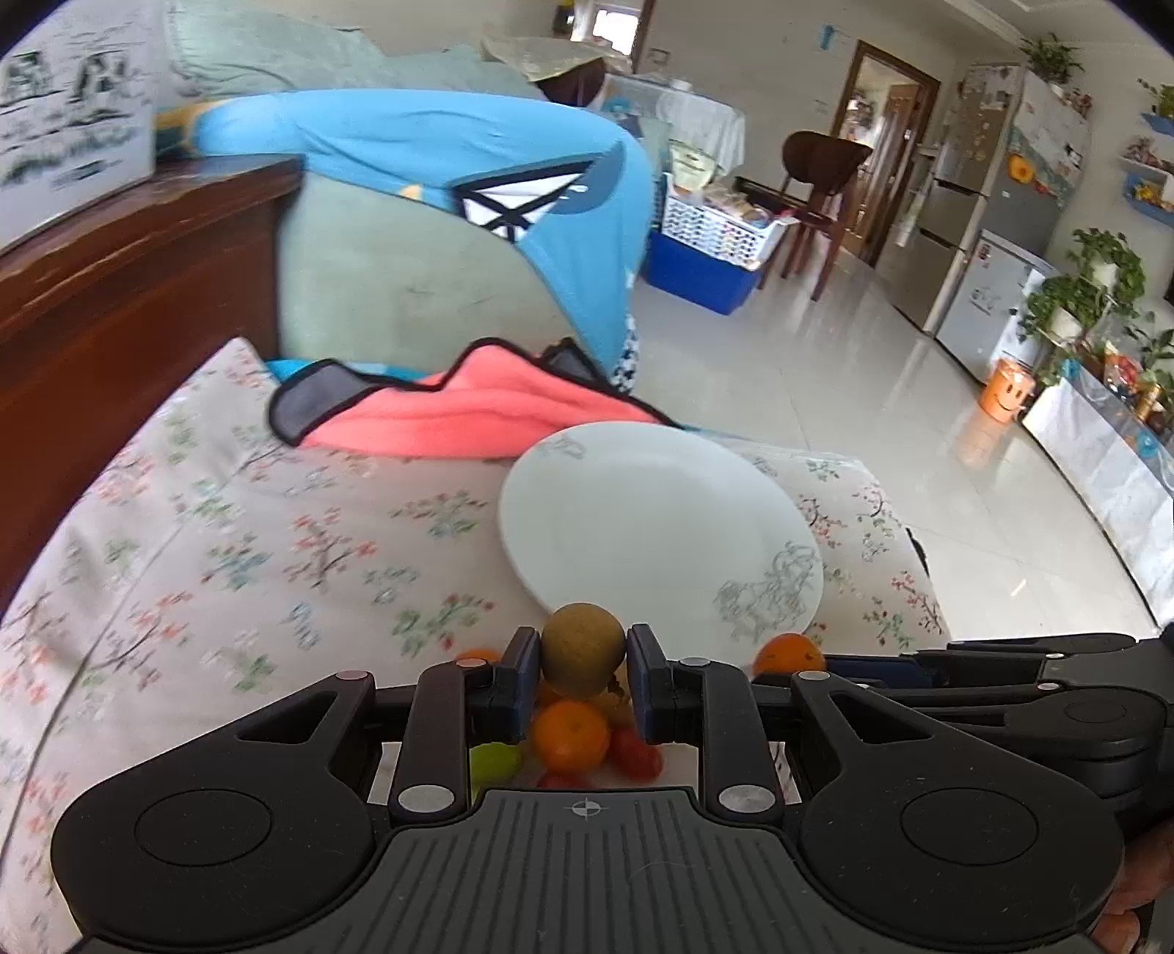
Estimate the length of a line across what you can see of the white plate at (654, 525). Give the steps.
Physical size ≈ 20.4 cm
Edges: (507, 476), (818, 601)
Apparent size = √((818 - 507)² + (601 - 476)²) = 335 px
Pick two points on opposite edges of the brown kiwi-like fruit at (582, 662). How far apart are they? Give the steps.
Physical size ≈ 2.6 cm
Edges: (582, 603), (582, 699)
Apparent size = 699 - 603 = 96 px
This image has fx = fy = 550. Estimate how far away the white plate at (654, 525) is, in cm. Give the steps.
Distance = focal length · physical size / apparent size = 550 · 20.4 / 335 = 33.5 cm
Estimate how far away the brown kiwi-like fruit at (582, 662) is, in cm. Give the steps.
Distance = focal length · physical size / apparent size = 550 · 2.6 / 96 = 14.9 cm
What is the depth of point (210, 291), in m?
0.305
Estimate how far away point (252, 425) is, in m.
0.339
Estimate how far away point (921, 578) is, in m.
0.376
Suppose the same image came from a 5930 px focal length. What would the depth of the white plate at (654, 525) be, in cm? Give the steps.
Distance = focal length · physical size / apparent size = 5930 · 20.4 / 335 = 361.1 cm
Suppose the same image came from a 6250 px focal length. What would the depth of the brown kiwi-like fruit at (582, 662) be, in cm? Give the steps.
Distance = focal length · physical size / apparent size = 6250 · 2.6 / 96 = 169.3 cm
